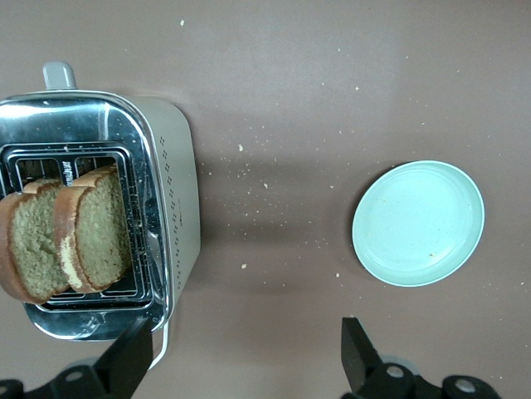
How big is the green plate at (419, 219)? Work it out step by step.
True span ~ 20.0 cm
Edges: (369, 272), (466, 175)
Span in pixels = sqrt((466 - 369)**2 + (272 - 175)**2) = 137 px
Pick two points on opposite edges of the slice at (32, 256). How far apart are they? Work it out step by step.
True span ~ 10.4 cm
Edges: (28, 183), (35, 302)
Span in pixels = sqrt((35 - 28)**2 + (302 - 183)**2) = 119 px
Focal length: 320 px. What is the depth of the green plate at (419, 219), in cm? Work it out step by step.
Depth = focal length * true span / span in pixels = 320 * 20.0 / 137 = 46.7 cm
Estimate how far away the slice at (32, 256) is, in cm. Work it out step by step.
Depth = focal length * true span / span in pixels = 320 * 10.4 / 119 = 28.0 cm
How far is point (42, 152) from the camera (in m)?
0.28
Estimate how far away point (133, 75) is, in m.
0.43
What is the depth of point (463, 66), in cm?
43.9
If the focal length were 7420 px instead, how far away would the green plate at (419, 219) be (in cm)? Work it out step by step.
Depth = focal length * true span / span in pixels = 7420 * 20.0 / 137 = 1083.2 cm
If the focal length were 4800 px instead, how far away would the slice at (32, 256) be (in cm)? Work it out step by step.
Depth = focal length * true span / span in pixels = 4800 * 10.4 / 119 = 419.5 cm
